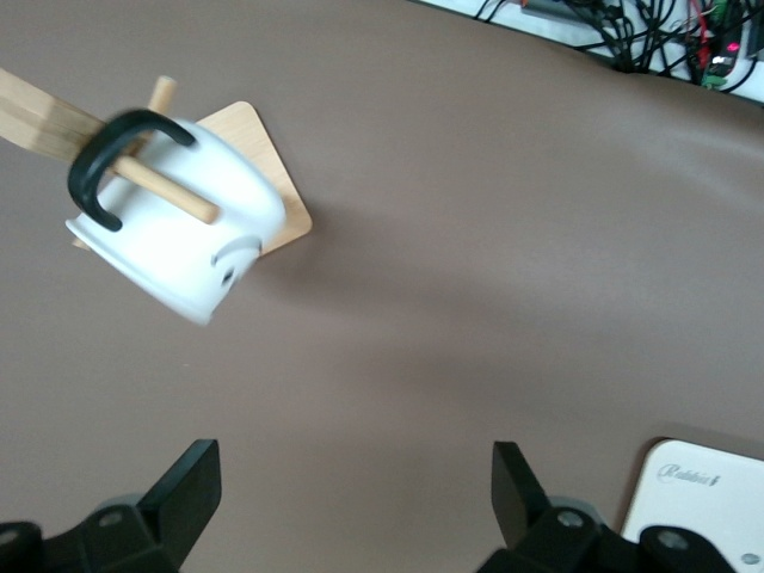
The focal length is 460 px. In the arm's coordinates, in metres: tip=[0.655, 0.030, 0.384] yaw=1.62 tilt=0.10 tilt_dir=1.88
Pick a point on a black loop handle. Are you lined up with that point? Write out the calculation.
Black loop handle: pixel (123, 128)
Spot straight below the gripper: (346, 324)
Gap right in the image ≈ -0.103 m
Gap up in the image ≈ 0.137 m
Image right, in the arm's axes = (cos(yaw), sin(yaw)) = (cos(1.62), sin(1.62)) = (-0.049, 0.999)
Image up, in the arm's axes = (-sin(yaw), cos(yaw)) = (-0.999, -0.049)
Move = gap right · image right + gap up · image up = -0.103 · (-0.049, 0.999) + 0.137 · (-0.999, -0.049) = (-0.132, -0.110) m
Target = tip + move = (0.655, 0.030) + (-0.132, -0.110) = (0.523, -0.080) m
Distance to move = √((-0.132)² + (-0.110)²) = 0.172 m
Lined up (within 0.02 m)? 0.172 ≥ 0.02, so no
